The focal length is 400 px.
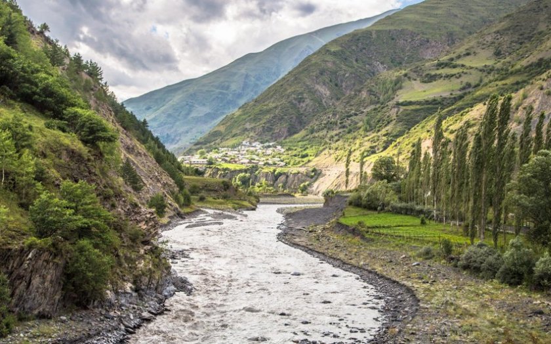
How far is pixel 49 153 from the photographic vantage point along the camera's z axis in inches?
1313

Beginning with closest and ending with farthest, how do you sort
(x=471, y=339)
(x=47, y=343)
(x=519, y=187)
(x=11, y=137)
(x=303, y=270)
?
(x=47, y=343) → (x=471, y=339) → (x=11, y=137) → (x=519, y=187) → (x=303, y=270)

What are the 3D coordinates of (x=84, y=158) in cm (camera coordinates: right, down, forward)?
(-1776, -125, 3703)

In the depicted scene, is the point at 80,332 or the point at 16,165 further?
the point at 16,165

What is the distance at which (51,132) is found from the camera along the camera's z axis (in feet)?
117

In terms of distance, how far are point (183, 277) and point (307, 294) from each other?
12.6 meters

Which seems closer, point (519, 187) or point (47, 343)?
point (47, 343)

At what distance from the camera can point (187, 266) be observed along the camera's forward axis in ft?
153

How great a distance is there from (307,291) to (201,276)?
11.7m

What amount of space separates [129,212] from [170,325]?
16.0m

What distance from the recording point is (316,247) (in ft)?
213

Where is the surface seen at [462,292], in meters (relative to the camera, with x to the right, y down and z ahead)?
(16.19, 10.44, 34.47)

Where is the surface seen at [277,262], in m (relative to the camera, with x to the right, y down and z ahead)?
(0.21, 11.90, 52.06)

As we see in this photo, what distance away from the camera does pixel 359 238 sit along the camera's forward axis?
6694 centimetres

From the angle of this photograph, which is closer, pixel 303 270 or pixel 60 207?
pixel 60 207

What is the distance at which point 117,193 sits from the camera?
40000mm

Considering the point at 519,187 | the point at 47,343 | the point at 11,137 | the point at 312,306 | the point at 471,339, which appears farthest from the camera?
the point at 519,187

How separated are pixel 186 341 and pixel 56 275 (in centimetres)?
883

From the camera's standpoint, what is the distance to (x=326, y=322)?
29141mm

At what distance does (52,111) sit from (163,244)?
20.7 m

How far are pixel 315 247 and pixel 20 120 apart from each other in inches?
1792

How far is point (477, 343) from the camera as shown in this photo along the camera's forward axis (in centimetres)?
2316

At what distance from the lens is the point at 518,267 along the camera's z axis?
1391 inches
